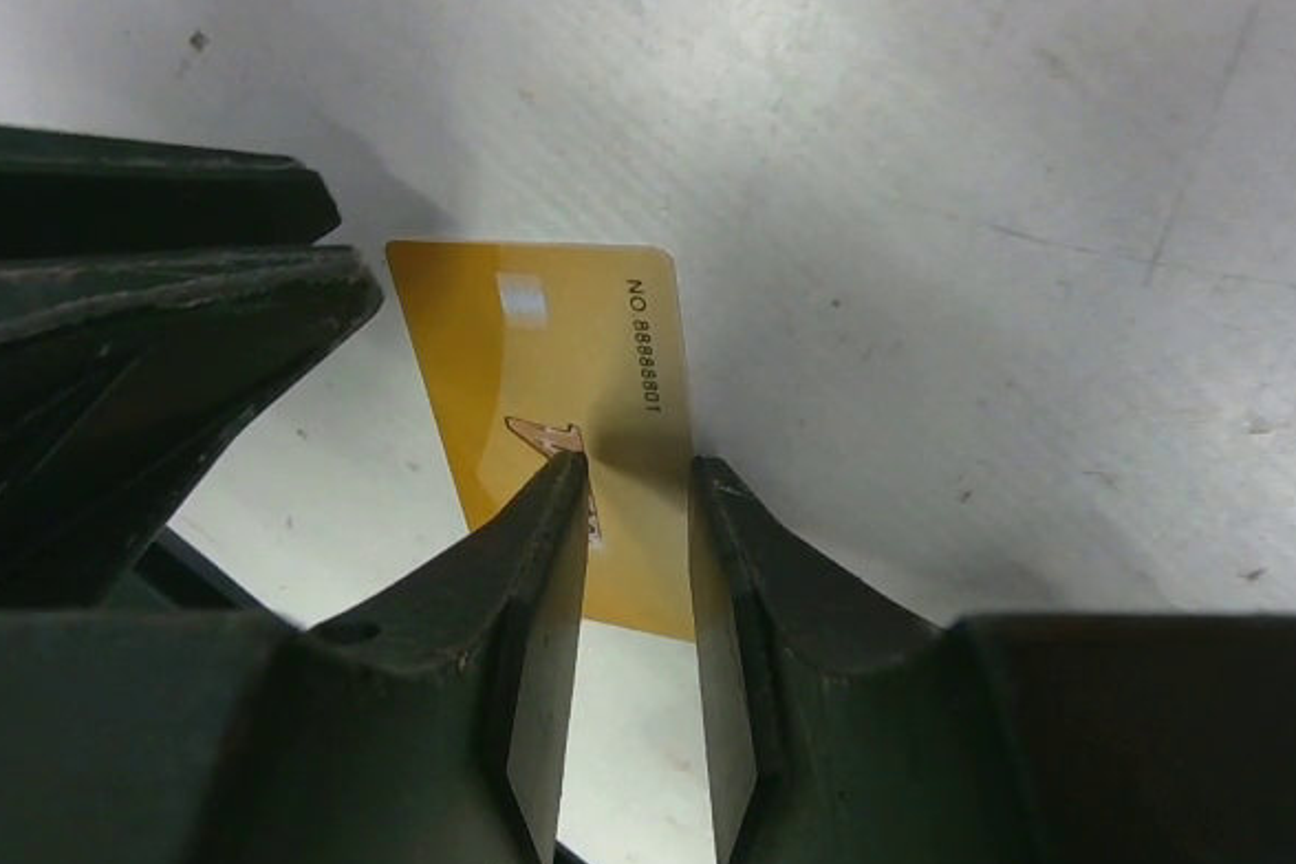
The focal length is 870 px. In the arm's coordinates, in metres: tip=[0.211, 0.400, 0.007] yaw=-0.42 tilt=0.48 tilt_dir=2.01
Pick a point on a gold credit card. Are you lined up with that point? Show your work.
Gold credit card: pixel (549, 344)
Going straight down, the gripper lands at: (647, 456)
Gap right in the picture ≈ -0.018 m
Gap up in the picture ≈ 0.018 m
Picture right, in the arm's axes = (cos(yaw), sin(yaw)) = (cos(-0.42), sin(-0.42)) = (0.913, -0.408)
Picture up, in the arm's axes = (-sin(yaw), cos(yaw)) = (0.408, 0.913)
Move = gap right × picture right + gap up × picture up = -0.018 × (0.913, -0.408) + 0.018 × (0.408, 0.913) = (-0.009, 0.024) m
Goal = tip + move = (0.211, 0.400) + (-0.009, 0.024) = (0.202, 0.424) m
Distance to move = √((-0.009)² + 0.024²) = 0.026 m
Lined up (within 0.02 m)? 0.026 ≥ 0.02, so no
